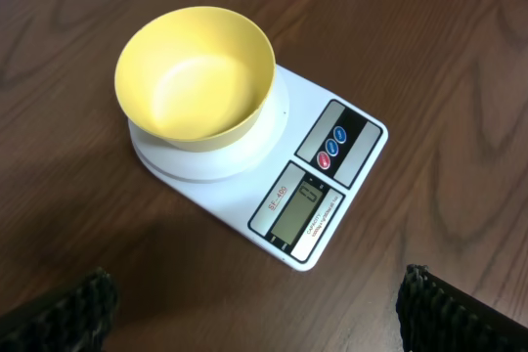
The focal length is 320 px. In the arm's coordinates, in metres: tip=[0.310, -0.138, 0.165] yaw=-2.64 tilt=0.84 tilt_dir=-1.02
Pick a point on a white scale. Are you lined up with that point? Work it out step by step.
White scale: pixel (278, 182)
Going straight down, the gripper lands at: (270, 299)
Gap right in the image ~ 0.007 m
Gap up in the image ~ 0.091 m
Image right, in the arm's axes = (cos(yaw), sin(yaw)) = (cos(-2.64), sin(-2.64)) = (-0.877, -0.481)
Image up, in the arm's axes = (-sin(yaw), cos(yaw)) = (0.481, -0.877)
Move = gap right * image right + gap up * image up = 0.007 * (-0.877, -0.481) + 0.091 * (0.481, -0.877) = (0.038, -0.083) m
Target = tip + move = (0.310, -0.138) + (0.038, -0.083) = (0.348, -0.221) m
Length of the move = sqrt(0.038**2 + (-0.083)**2) = 0.091 m
Lined up (within 0.02 m)? 0.091 >= 0.02, so no
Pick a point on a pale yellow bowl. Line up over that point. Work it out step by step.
Pale yellow bowl: pixel (195, 67)
Going straight down, the gripper lands at: (270, 299)
Gap right in the image ~ -0.064 m
Gap up in the image ~ 0.188 m
Image right, in the arm's axes = (cos(yaw), sin(yaw)) = (cos(-2.64), sin(-2.64)) = (-0.877, -0.481)
Image up, in the arm's axes = (-sin(yaw), cos(yaw)) = (0.481, -0.877)
Move = gap right * image right + gap up * image up = -0.064 * (-0.877, -0.481) + 0.188 * (0.481, -0.877) = (0.147, -0.134) m
Target = tip + move = (0.310, -0.138) + (0.147, -0.134) = (0.457, -0.272) m
Length of the move = sqrt(0.147**2 + (-0.134)**2) = 0.199 m
Lined up already (within 0.02 m)? 0.199 >= 0.02, so no
